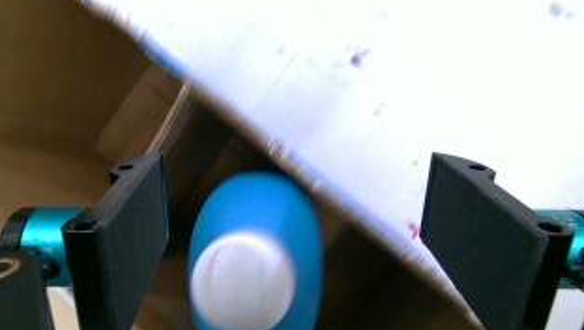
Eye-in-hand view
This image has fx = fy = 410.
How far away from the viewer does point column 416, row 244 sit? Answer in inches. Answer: 12.3 in
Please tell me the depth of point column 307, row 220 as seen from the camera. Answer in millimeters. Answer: 155 mm
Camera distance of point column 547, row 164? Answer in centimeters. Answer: 30.9 cm
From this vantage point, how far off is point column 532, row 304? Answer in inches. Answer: 2.9 in
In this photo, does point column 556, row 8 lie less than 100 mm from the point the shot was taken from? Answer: No
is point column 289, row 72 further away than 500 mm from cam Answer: No
